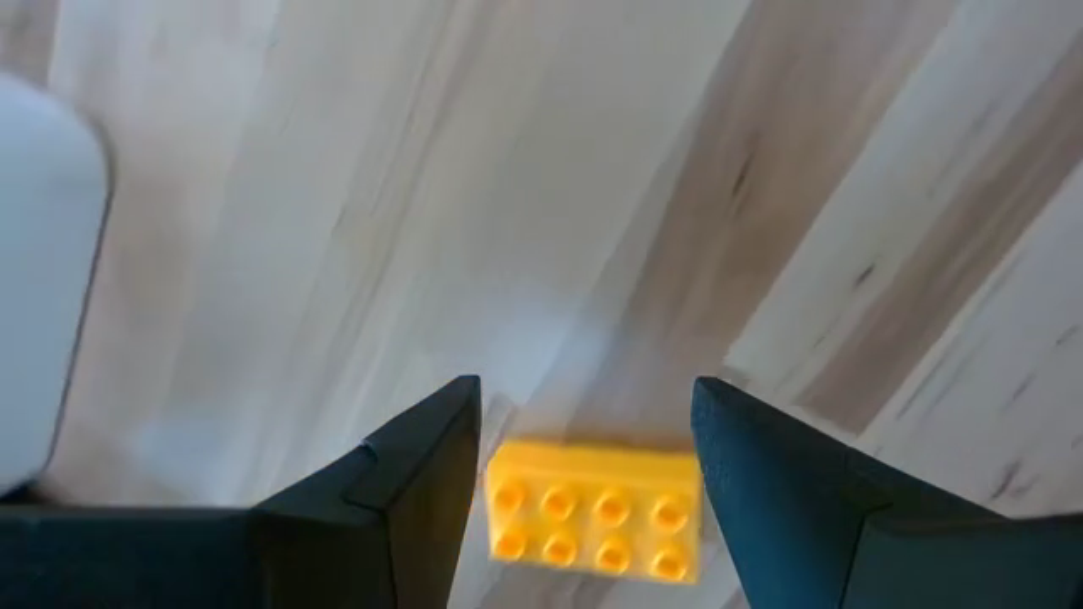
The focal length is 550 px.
> Looking at the yellow block, how wide is it? Tell me briefly.
Somewhere near 0.038 m.
> So how long's the yellow block? Tell me briefly.
I'd say 0.062 m.
> Can you tell how far the yellow block is from the camera? Tell me briefly.
I'd estimate 0.161 m.
